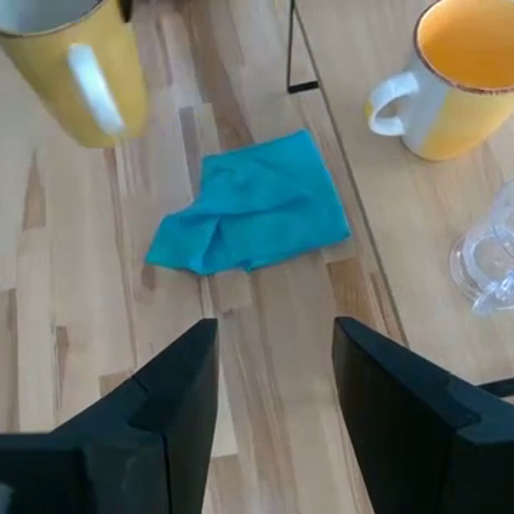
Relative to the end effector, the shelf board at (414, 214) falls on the right.
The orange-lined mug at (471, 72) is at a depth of 337 mm.
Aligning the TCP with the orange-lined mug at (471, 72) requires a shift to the right.
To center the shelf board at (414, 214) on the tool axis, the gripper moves 134 mm right and 44 mm down.
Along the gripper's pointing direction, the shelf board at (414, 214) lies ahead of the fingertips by 270 mm.
